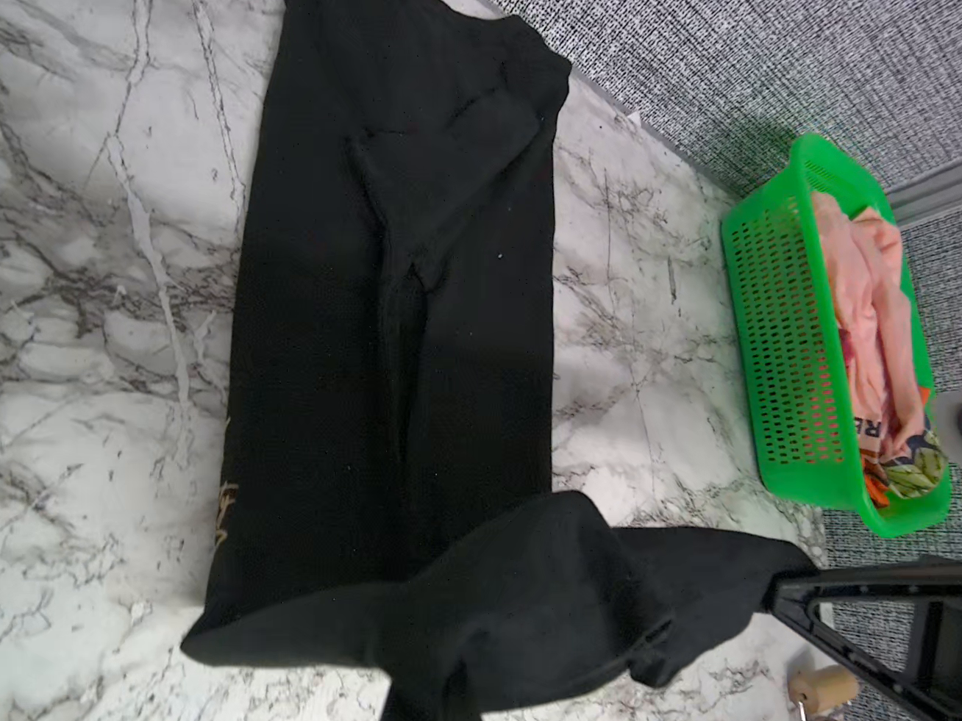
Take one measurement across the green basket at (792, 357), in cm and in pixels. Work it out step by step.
Physical size ~ 32.3 cm
Edges: (787, 166), (866, 523)
Apparent size = sqrt((866 - 787)**2 + (523 - 166)**2) = 366 px
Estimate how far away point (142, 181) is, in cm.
25.1
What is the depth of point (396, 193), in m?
0.311
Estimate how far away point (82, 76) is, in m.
0.244
